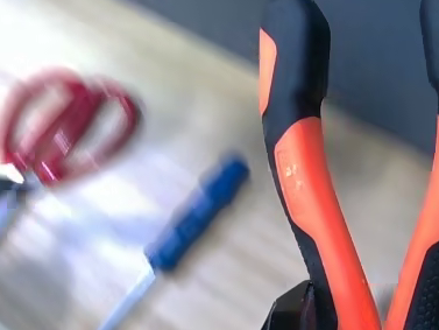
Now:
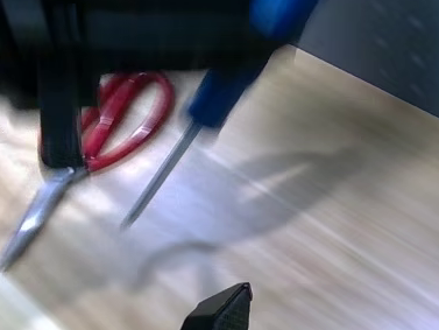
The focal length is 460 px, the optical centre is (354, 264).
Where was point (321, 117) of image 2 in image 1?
hidden
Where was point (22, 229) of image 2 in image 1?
out of view
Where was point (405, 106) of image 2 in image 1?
[363, 131]
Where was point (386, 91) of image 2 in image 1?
[344, 116]
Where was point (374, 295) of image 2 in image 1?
hidden
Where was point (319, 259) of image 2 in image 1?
[285, 273]
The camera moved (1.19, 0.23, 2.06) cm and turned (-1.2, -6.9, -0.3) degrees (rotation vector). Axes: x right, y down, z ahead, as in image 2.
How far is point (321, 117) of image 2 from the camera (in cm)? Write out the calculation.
Match in image 1: hidden, so can't triangulate
Depth ≈ 30.4 cm
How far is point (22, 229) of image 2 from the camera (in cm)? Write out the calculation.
Match in image 1: out of view, so can't triangulate
Depth ≈ 29.4 cm
